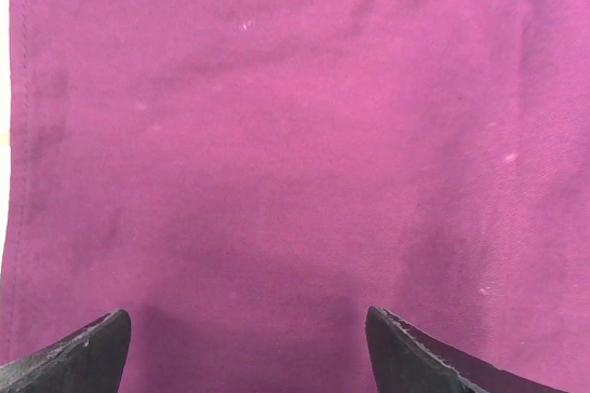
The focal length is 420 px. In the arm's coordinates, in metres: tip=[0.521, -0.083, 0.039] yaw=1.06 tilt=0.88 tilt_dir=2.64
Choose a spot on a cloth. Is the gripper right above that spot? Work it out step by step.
Cloth: pixel (276, 147)
Going straight down, the gripper lands at: (251, 309)
Error right in the image ≈ 0.010 m
Error up in the image ≈ 0.065 m
Image right, in the arm's axes = (cos(yaw), sin(yaw)) = (cos(1.06), sin(1.06)) = (0.489, 0.872)
Image up, in the arm's axes = (-sin(yaw), cos(yaw)) = (-0.872, 0.489)
Move = error right × image right + error up × image up = 0.010 × (0.489, 0.872) + 0.065 × (-0.872, 0.489) = (-0.052, 0.041) m
Target = tip + move = (0.521, -0.083) + (-0.052, 0.041) = (0.469, -0.042) m
Distance to move = √((-0.052)² + 0.041²) = 0.066 m
Lined up (within 0.02 m)? 0.066 ≥ 0.02, so no
